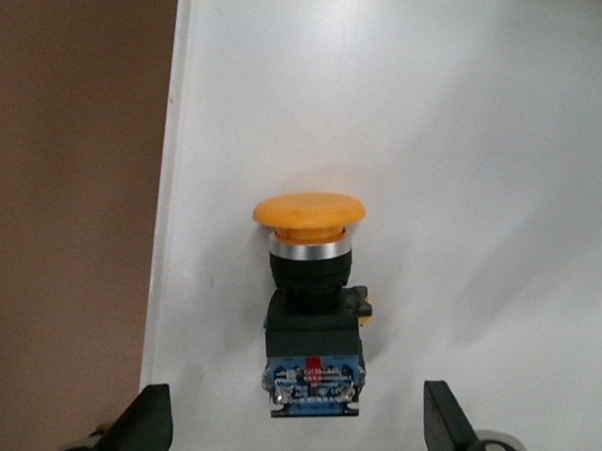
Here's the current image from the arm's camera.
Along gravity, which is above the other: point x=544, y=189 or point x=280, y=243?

It's point x=280, y=243.

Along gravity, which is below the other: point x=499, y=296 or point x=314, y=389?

Point x=499, y=296 is lower.

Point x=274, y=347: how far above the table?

It's 0.031 m up.

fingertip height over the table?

The drop is 0.022 m.

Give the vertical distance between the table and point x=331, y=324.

It's 0.031 m up.

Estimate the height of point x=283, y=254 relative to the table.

It's 0.028 m up.

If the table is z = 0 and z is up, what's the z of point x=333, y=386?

It's 0.030 m up.

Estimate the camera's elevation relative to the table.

The camera is at 0.169 m.

